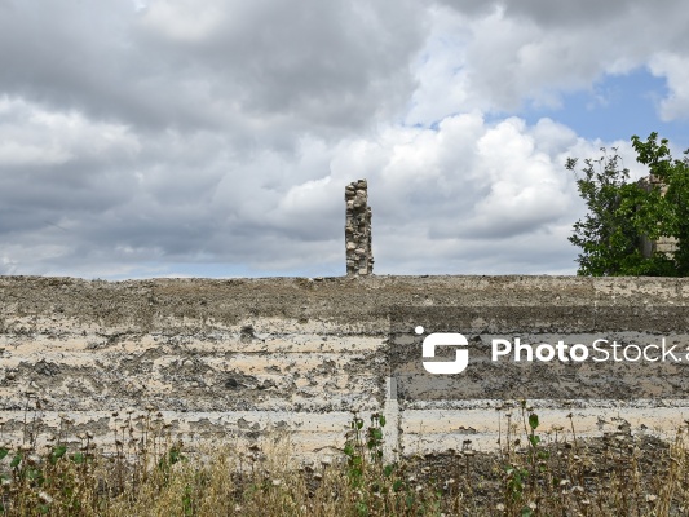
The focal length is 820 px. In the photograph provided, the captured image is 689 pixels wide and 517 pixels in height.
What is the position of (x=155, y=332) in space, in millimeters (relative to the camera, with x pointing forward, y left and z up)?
(5034, 1157, -456)

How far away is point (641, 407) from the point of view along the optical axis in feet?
16.3

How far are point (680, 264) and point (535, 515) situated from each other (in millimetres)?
16729

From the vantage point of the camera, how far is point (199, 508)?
4053 mm

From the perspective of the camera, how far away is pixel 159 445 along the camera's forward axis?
15.4ft

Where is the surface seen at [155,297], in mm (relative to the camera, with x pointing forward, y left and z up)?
(5175, 1190, -249)

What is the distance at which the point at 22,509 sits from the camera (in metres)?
4.00

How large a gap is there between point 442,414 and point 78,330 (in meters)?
2.29

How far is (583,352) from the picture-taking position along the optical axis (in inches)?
201

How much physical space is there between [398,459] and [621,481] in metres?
1.22

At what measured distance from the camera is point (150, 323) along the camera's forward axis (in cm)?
506

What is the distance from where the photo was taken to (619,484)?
4.23 m

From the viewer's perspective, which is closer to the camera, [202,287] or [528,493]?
[528,493]

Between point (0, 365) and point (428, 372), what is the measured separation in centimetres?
259

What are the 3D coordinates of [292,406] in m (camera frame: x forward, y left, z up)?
(4.83, 0.30, -0.87)

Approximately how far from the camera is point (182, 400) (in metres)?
4.86

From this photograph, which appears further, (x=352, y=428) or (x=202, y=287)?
(x=202, y=287)

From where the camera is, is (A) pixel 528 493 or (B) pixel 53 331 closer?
(A) pixel 528 493

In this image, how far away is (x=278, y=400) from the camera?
15.9 ft

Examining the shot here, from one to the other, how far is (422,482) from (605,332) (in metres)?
1.60

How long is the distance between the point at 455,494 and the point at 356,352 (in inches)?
42.5
